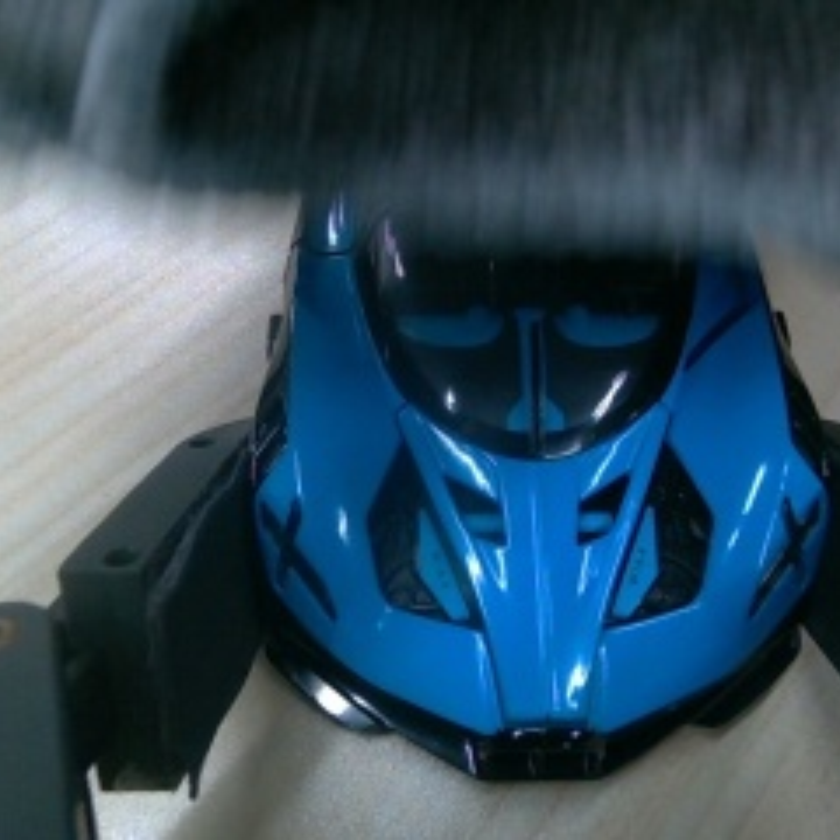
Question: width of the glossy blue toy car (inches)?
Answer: It measures about 2.4 in.

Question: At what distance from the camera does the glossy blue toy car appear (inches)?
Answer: Approximately 3.2 in.

